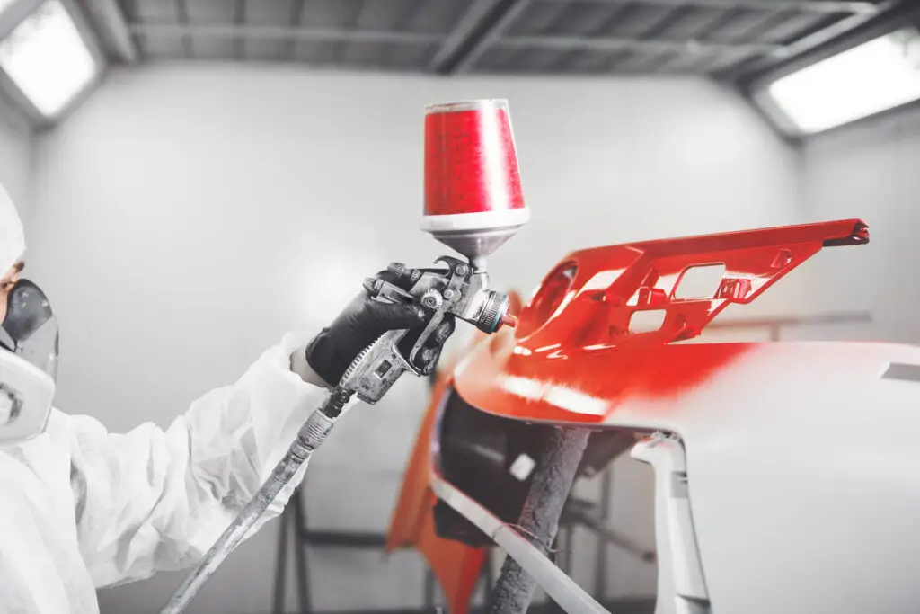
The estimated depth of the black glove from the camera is 43 inches.
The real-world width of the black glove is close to 4 inches.
